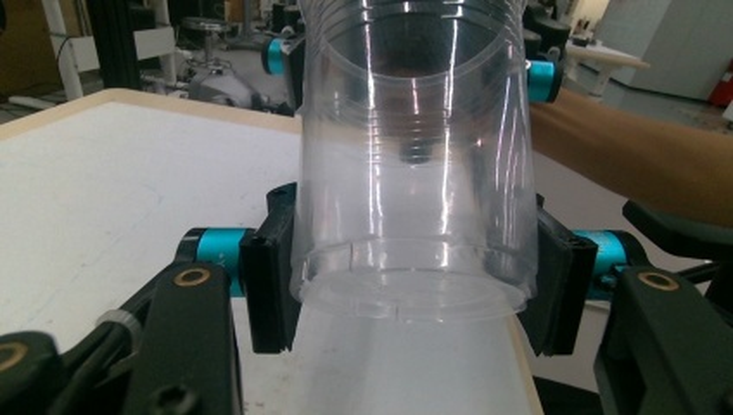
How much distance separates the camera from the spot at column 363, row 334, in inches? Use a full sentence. Along the camera's viewing axis, the spot at column 363, row 334 is 9.9 inches out.
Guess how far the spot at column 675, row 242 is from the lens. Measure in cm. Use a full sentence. Relative to the camera, the spot at column 675, row 242 sits at a depth of 36.7 centimeters.
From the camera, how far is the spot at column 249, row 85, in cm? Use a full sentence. The spot at column 249, row 85 sits 204.6 centimeters from the camera.
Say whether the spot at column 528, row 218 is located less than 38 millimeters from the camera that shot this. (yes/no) No.
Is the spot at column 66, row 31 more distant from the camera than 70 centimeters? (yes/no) Yes.
